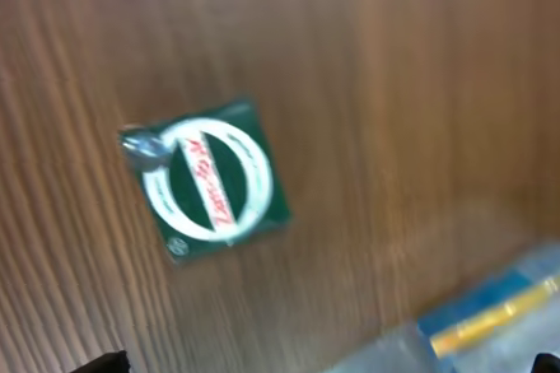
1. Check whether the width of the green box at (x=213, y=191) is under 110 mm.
Yes
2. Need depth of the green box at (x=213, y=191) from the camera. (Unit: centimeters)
The green box at (x=213, y=191) sits about 19.1 cm away.
